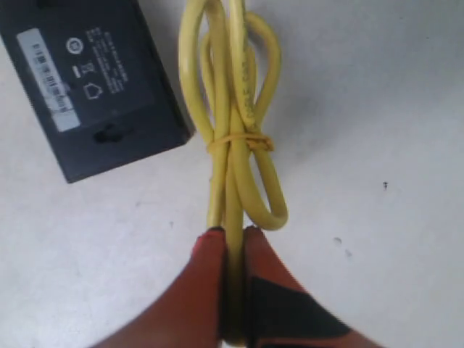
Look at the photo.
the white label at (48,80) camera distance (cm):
14
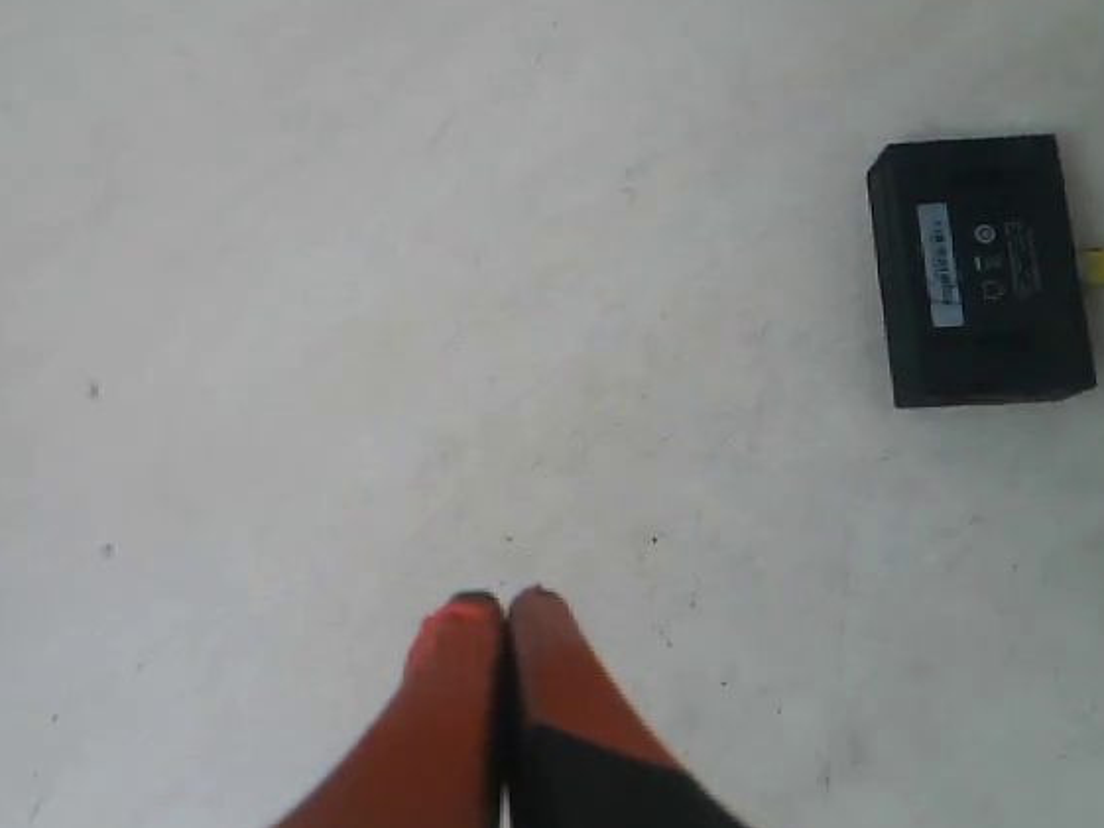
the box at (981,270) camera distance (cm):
30
